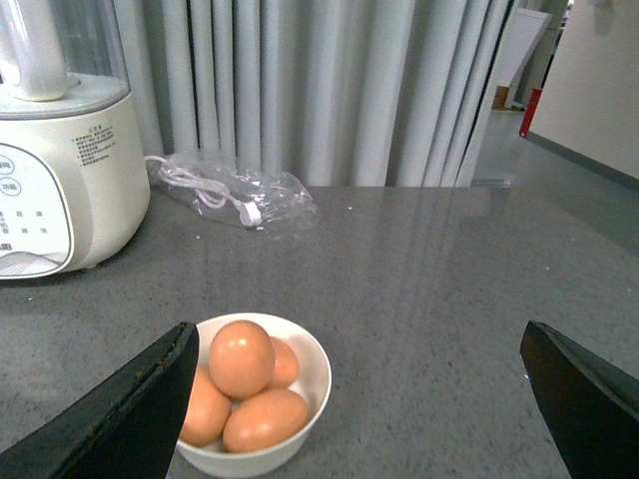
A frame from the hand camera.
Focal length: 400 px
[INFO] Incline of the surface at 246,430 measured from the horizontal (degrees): 23
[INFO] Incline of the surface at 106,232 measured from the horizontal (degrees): 87
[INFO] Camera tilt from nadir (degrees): 60
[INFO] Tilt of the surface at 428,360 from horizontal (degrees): 0
